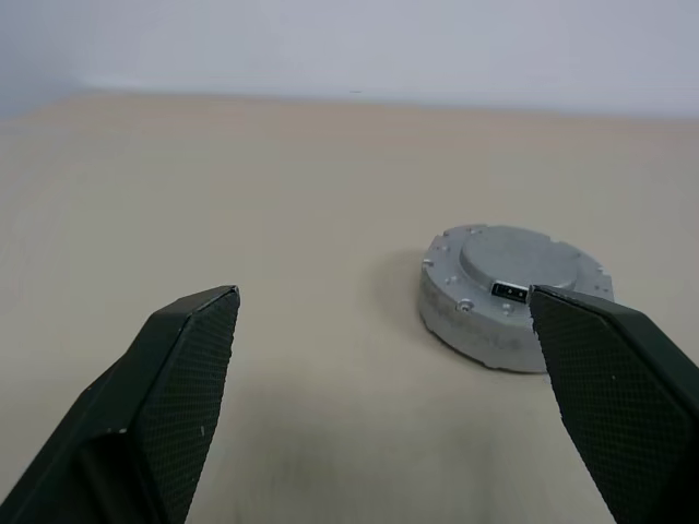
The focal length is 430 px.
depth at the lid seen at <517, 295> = 17.7 centimeters
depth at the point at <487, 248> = 20.0 centimeters
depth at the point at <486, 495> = 13.4 centimeters
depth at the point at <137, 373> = 6.2 centimeters
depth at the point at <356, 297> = 23.0 centimeters
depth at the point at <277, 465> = 14.3 centimeters
